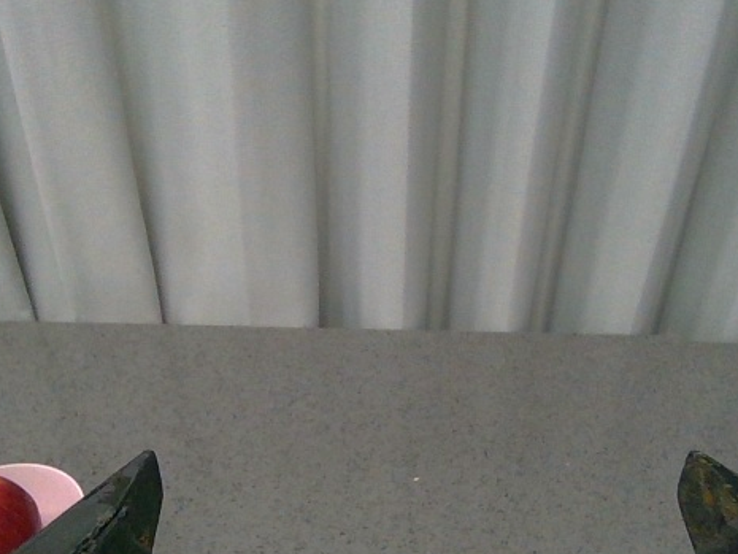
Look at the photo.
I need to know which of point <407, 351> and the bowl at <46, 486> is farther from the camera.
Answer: point <407, 351>
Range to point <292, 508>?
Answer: around 46 centimeters
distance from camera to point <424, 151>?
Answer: around 63 centimeters
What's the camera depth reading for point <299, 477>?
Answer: around 49 centimeters
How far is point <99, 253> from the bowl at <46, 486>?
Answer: around 29 centimeters
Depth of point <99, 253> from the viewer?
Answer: around 64 centimeters
